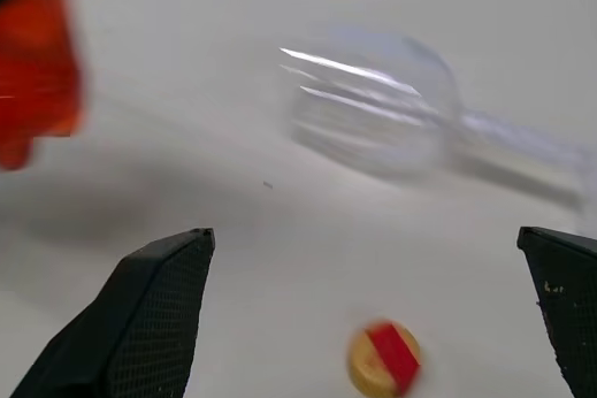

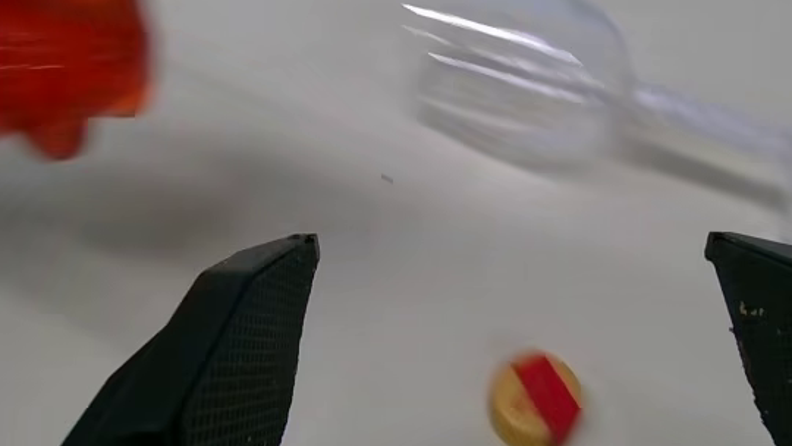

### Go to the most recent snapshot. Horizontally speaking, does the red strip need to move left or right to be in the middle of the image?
left

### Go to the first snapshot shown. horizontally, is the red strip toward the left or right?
right

